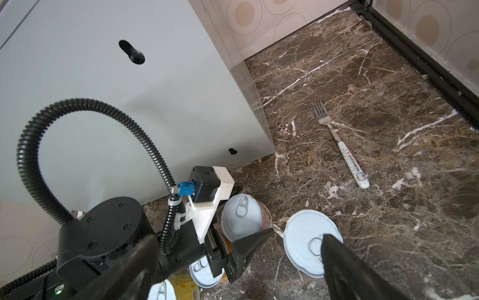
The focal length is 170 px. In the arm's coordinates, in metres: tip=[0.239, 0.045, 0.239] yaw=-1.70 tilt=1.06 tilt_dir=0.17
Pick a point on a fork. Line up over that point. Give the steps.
Fork: at (321, 114)
Going straight down, the gripper lands at: (294, 247)
Error right in the picture ≈ 0.082 m
Error up in the picture ≈ 0.228 m
Picture right, in the arm's axes = (cos(yaw), sin(yaw)) = (cos(-1.70), sin(-1.70)) = (-0.129, -0.992)
Picture up, in the arm's axes = (-sin(yaw), cos(yaw)) = (0.992, -0.129)
Move = error right · picture right + error up · picture up = 0.082 · (-0.129, -0.992) + 0.228 · (0.992, -0.129) = (0.216, -0.111) m
New position = tip + move = (0.239, 0.045) + (0.216, -0.111) = (0.455, -0.066) m
Length of the move = √(0.216² + (-0.111)²) = 0.243 m
Already lined up (within 0.02 m)? 0.243 ≥ 0.02, so no
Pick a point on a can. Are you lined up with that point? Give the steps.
Can: at (308, 224)
Going straight down, the gripper lands at: (294, 247)
Error right in the picture ≈ 0.023 m
Error up in the picture ≈ 0.026 m
Picture right, in the arm's axes = (cos(yaw), sin(yaw)) = (cos(-1.70), sin(-1.70)) = (-0.129, -0.992)
Picture up, in the arm's axes = (-sin(yaw), cos(yaw)) = (0.992, -0.129)
Move = error right · picture right + error up · picture up = 0.023 · (-0.129, -0.992) + 0.026 · (0.992, -0.129) = (0.023, -0.026) m
New position = tip + move = (0.239, 0.045) + (0.023, -0.026) = (0.262, 0.019) m
Length of the move = √(0.023² + (-0.026)²) = 0.035 m
Lined up (within 0.02 m)? 0.035 ≥ 0.02, so no
